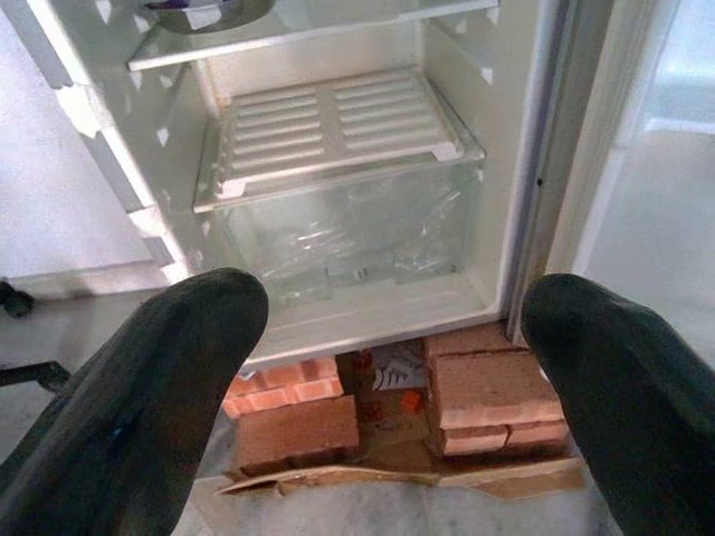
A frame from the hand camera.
Nearer to camera: the bricks located at 302,418, or the crisper drawer located at 334,212?
Answer: The crisper drawer
Give me the range from the camera to point 175,254.
Answer: Approx. 503 millimetres
Distance from the crisper drawer located at 334,212 to point 368,210?
Answer: Approx. 46 millimetres
Pick the farther one: point 597,103 or point 616,466.
Answer: Point 597,103
What's the distance from my viewpoint to point 449,376?
Answer: Approx. 664 millimetres
What depth does the camera see point 368,210 at?
Answer: Approx. 628 millimetres
please estimate depth for point 447,367
Answer: Approx. 673 millimetres
